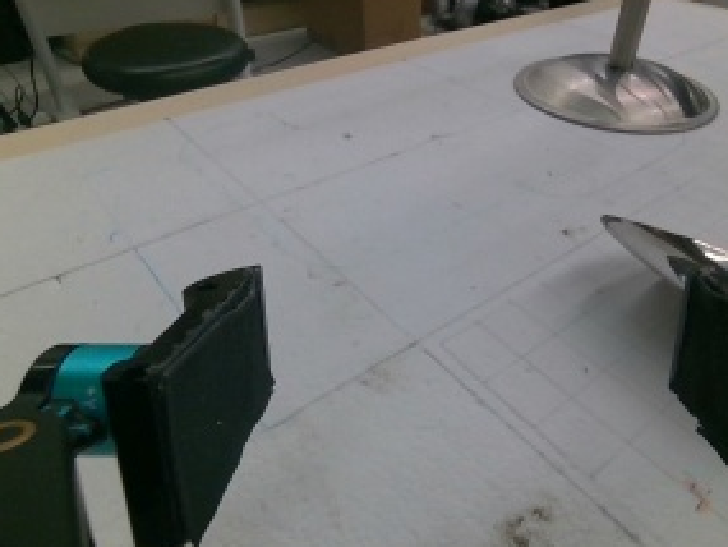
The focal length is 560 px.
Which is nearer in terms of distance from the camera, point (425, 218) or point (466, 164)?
point (425, 218)

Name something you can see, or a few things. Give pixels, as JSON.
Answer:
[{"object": "ladle bowl", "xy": [693, 259]}]

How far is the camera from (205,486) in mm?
77

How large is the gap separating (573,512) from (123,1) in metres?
1.943

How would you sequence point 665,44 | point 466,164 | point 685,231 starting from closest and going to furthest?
point 685,231, point 466,164, point 665,44

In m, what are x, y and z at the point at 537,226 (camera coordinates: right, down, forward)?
(0.087, -0.024, 0.270)

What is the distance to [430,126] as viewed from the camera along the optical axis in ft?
1.182

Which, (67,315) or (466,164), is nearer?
(67,315)

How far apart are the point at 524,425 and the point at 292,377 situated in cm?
8.3

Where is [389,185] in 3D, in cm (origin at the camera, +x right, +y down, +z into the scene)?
(1.5, -4.8, 30.4)

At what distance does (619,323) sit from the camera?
216mm

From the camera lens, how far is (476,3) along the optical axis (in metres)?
2.351

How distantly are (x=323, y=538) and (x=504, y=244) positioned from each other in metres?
0.157

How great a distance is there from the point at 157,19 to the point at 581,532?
197.6 centimetres

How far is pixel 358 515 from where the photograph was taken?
16.0 centimetres

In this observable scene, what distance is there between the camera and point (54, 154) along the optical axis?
0.338 metres

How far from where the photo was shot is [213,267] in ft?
0.827

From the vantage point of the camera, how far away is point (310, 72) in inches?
17.24
